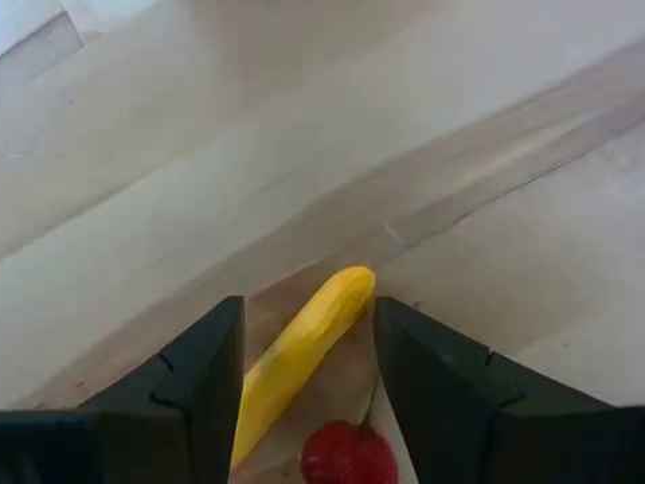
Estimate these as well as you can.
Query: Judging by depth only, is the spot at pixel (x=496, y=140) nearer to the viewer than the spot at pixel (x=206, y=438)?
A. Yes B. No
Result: B.
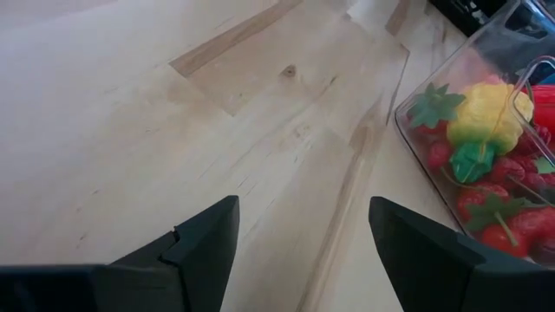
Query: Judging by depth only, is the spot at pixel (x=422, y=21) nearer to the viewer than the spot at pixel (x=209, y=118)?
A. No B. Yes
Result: A.
